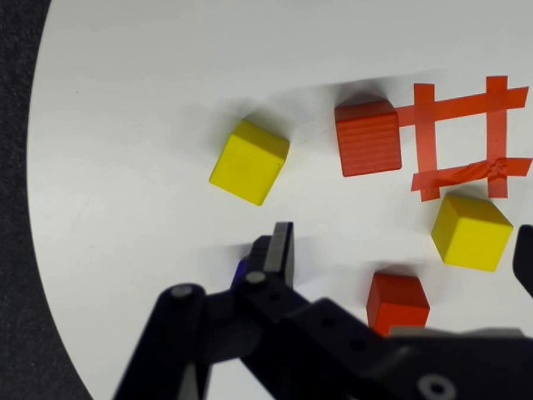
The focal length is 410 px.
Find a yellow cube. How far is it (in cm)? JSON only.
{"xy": [250, 165], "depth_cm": 33.5}
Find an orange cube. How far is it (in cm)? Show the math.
Location: (371, 145)
Edge pixels: (364, 102), (374, 173)
Span in the image = √((374 − 364)² + (173 − 102)²) = 72 px
Actual span ≈ 6.2 cm
Distance from the camera = focal length × actual span / span in the image = 410 × 6.2 / 72 = 35.3 cm
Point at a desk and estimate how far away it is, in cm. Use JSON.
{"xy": [120, 162], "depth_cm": 38.8}
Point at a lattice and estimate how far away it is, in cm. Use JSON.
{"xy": [426, 135], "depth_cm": 37.6}
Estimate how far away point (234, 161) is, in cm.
33.4
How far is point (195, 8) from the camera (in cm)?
33.6
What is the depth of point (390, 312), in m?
0.39
